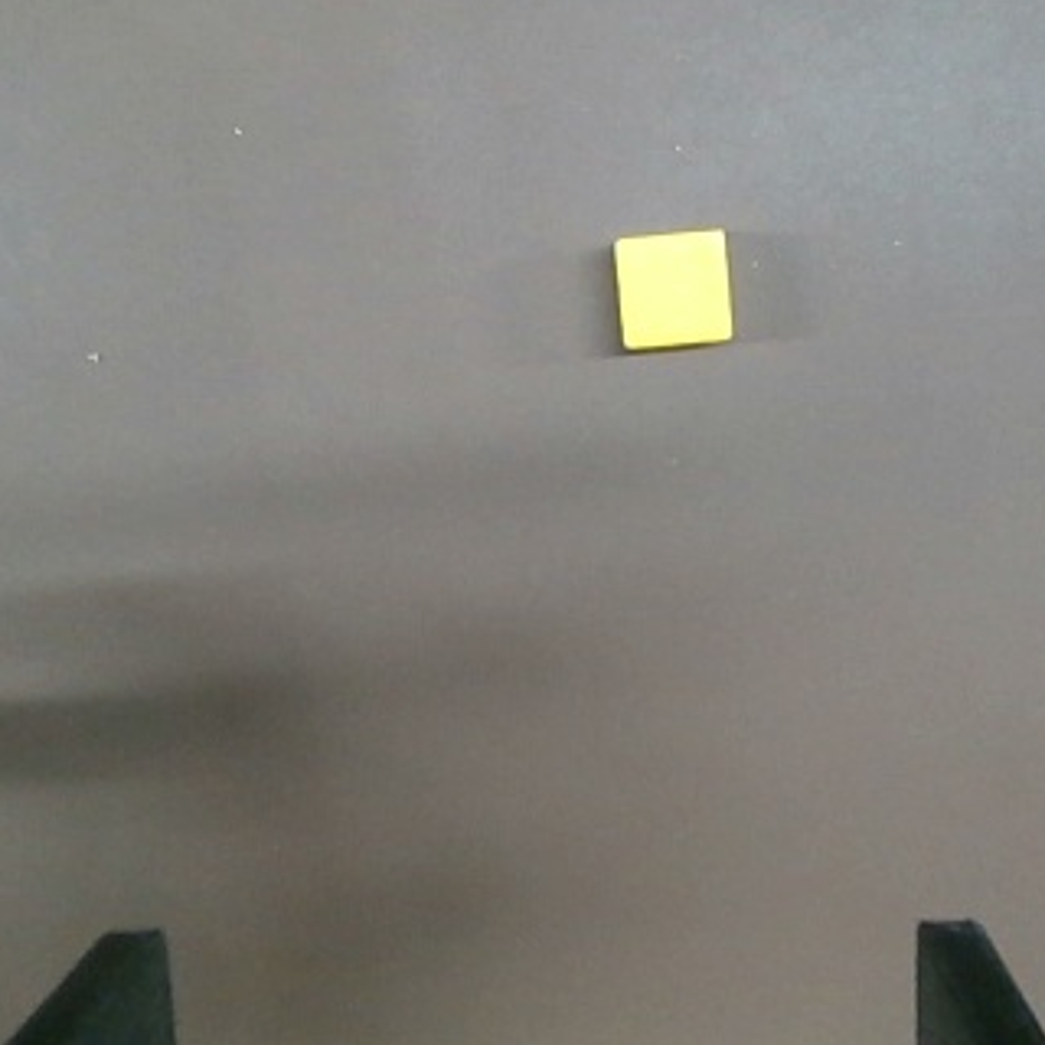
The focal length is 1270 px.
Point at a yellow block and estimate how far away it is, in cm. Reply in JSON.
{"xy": [674, 275], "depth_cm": 58.0}
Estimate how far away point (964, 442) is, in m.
0.625
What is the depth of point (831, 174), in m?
0.606
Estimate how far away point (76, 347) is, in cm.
63.9
